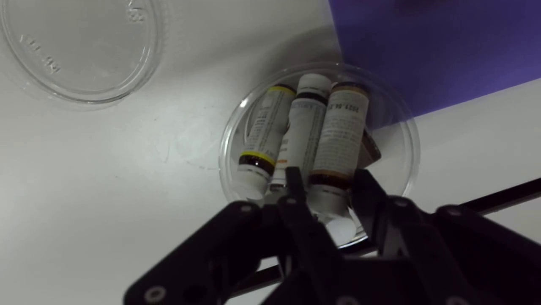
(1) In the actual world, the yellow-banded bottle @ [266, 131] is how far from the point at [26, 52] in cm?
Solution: 19.1
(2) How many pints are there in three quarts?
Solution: There are six pints in three quarts.
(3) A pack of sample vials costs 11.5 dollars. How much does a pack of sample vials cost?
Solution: 11.5 dollars
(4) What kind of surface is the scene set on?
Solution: The things are on a plain, pale white or grey surface.
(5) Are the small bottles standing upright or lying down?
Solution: Lying down
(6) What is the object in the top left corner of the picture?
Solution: It is a round, clear, shallow dish or lid.
